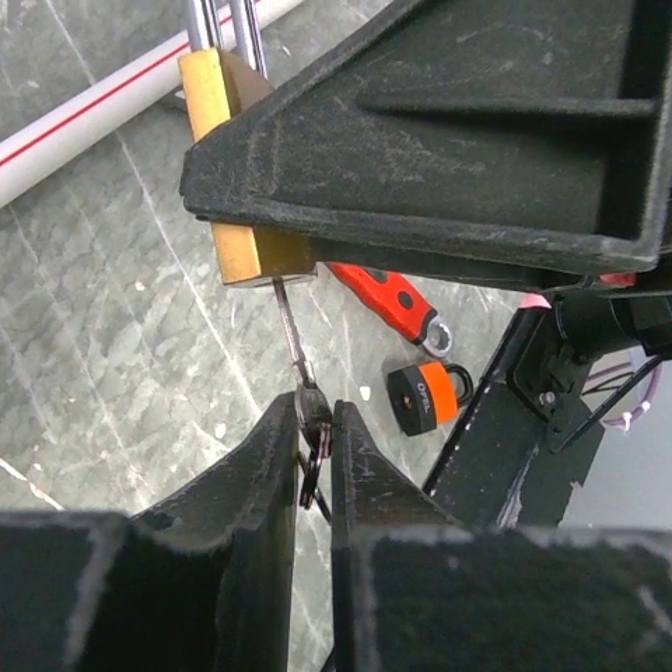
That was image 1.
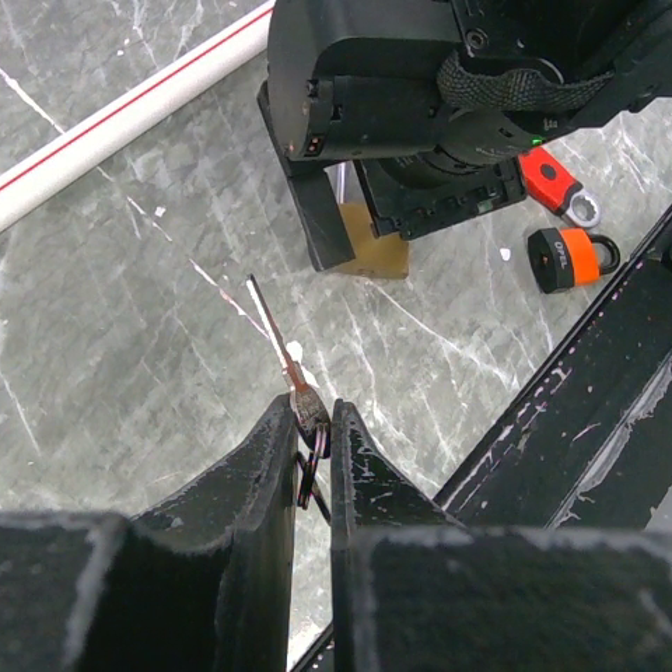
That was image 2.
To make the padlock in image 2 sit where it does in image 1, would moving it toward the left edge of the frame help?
yes
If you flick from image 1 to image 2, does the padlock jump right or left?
right
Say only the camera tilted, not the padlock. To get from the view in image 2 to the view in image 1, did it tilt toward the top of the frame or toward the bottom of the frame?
toward the top of the frame
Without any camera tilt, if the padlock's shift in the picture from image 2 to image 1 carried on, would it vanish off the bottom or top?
bottom
